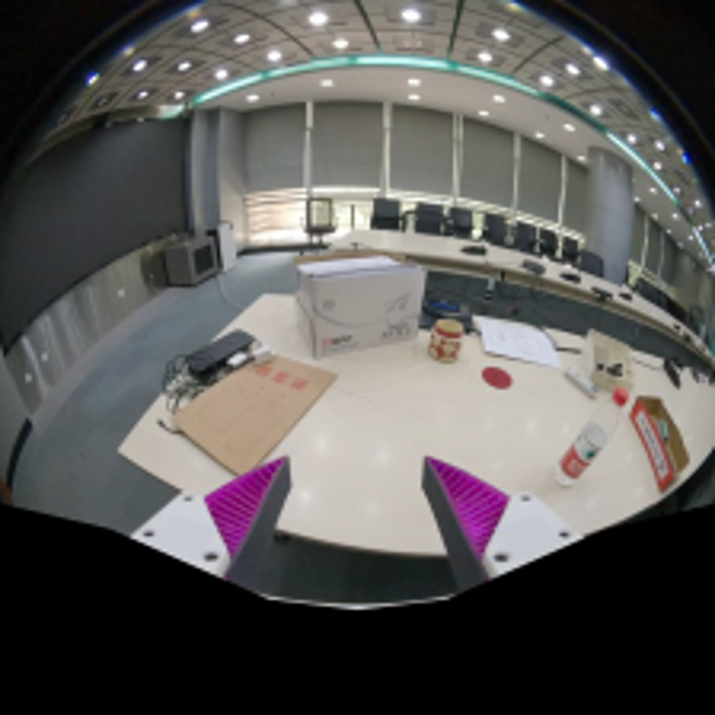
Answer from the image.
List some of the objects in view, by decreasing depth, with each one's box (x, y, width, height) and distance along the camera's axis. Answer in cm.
- black office chair: [303, 198, 32, 48]; 450.3 cm
- black office chair: [539, 230, 20, 32]; 435.1 cm
- black office chair: [562, 236, 19, 29]; 434.8 cm
- black office chair: [444, 207, 28, 32]; 432.7 cm
- black office chair: [482, 214, 26, 32]; 429.8 cm
- black office chair: [415, 201, 29, 35]; 421.1 cm
- black office chair: [514, 223, 22, 29]; 419.1 cm
- black office chair: [370, 198, 32, 32]; 417.6 cm
- white paper sheet: [479, 316, 83, 51]; 83.5 cm
- white cardboard box: [297, 255, 128, 103]; 66.7 cm
- black electronic device: [185, 329, 70, 48]; 63.8 cm

